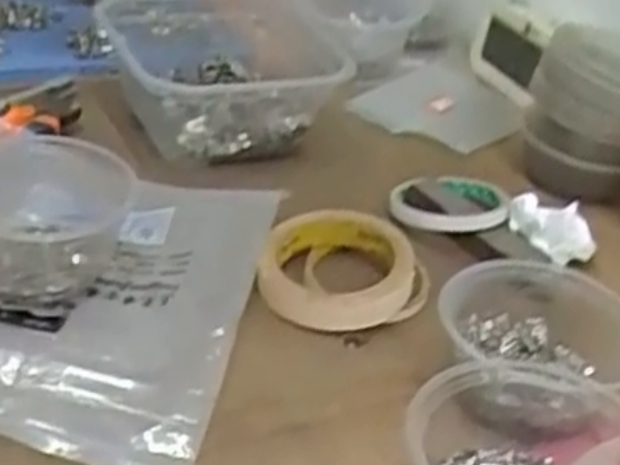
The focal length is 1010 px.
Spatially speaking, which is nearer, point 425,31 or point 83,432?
point 83,432

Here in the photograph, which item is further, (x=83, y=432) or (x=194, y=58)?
(x=194, y=58)

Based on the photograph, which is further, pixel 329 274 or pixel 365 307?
pixel 329 274

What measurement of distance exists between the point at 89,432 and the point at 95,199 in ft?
0.652

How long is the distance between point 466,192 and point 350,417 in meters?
0.261

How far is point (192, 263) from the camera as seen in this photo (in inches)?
24.81

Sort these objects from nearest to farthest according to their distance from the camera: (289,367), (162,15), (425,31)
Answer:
(289,367) → (162,15) → (425,31)

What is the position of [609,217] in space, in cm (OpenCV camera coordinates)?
(22.5, -1.1, 75.7)

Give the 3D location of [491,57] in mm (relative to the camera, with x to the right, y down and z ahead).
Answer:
(171, -165, 948)

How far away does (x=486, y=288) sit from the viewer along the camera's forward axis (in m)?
0.587

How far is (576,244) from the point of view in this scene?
692 millimetres

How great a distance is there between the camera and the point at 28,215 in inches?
25.04

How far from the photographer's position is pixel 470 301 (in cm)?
58.5

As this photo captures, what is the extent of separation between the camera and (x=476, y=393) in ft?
1.753

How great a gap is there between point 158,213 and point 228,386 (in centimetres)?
16.8

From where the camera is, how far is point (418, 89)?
88.7cm

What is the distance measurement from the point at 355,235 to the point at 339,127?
0.635 feet

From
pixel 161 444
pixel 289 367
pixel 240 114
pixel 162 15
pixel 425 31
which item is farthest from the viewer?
pixel 425 31

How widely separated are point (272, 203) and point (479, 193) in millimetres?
177

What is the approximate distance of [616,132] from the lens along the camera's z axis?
29.58 inches

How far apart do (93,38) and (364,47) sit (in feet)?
0.797

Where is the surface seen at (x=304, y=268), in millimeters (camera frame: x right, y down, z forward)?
(-4, 24, 663)

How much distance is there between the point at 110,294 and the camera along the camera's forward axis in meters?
0.612
